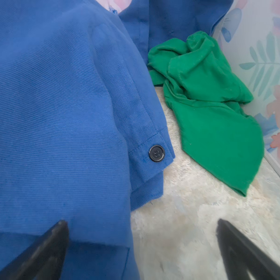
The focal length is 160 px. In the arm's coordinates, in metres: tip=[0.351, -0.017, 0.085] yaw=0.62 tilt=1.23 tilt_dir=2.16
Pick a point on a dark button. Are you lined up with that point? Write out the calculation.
Dark button: pixel (157, 153)
Going straight down, the gripper lands at: (138, 254)
Offset right in the image ≈ 0.020 m
Offset up in the image ≈ 0.091 m
Image right, in the arm's axes = (cos(yaw), sin(yaw)) = (cos(0.62), sin(0.62)) = (0.814, 0.581)
Image up, in the arm's axes = (-sin(yaw), cos(yaw)) = (-0.581, 0.814)
Move = offset right × image right + offset up × image up = 0.020 × (0.814, 0.581) + 0.091 × (-0.581, 0.814) = (-0.037, 0.086) m
Target = tip + move = (0.351, -0.017) + (-0.037, 0.086) = (0.314, 0.069) m
Distance to move = √((-0.037)² + 0.086²) = 0.094 m
Lined up (within 0.02 m)? 0.094 ≥ 0.02, so no
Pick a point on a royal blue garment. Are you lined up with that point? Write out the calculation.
Royal blue garment: pixel (40, 121)
Going straight down, the gripper lands at: (138, 254)
Offset right in the image ≈ -0.080 m
Offset up in the image ≈ 0.062 m
Image right, in the arm's axes = (cos(yaw), sin(yaw)) = (cos(0.62), sin(0.62)) = (0.814, 0.581)
Image up, in the arm's axes = (-sin(yaw), cos(yaw)) = (-0.581, 0.814)
Move = offset right × image right + offset up × image up = -0.080 × (0.814, 0.581) + 0.062 × (-0.581, 0.814) = (-0.101, 0.004) m
Target = tip + move = (0.351, -0.017) + (-0.101, 0.004) = (0.250, -0.013) m
Distance to move = √((-0.101)² + 0.004²) = 0.101 m
Lined up (within 0.02 m)? 0.101 ≥ 0.02, so no
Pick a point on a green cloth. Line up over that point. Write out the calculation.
Green cloth: pixel (210, 109)
Going straight down, the gripper lands at: (138, 254)
Offset right in the image ≈ 0.121 m
Offset up in the image ≈ 0.194 m
Image right, in the arm's axes = (cos(yaw), sin(yaw)) = (cos(0.62), sin(0.62)) = (0.814, 0.581)
Image up, in the arm's axes = (-sin(yaw), cos(yaw)) = (-0.581, 0.814)
Move = offset right × image right + offset up × image up = 0.121 × (0.814, 0.581) + 0.194 × (-0.581, 0.814) = (-0.014, 0.228) m
Target = tip + move = (0.351, -0.017) + (-0.014, 0.228) = (0.337, 0.211) m
Distance to move = √((-0.014)² + 0.228²) = 0.228 m
Lined up before the move (within 0.02 m)? 0.228 ≥ 0.02, so no
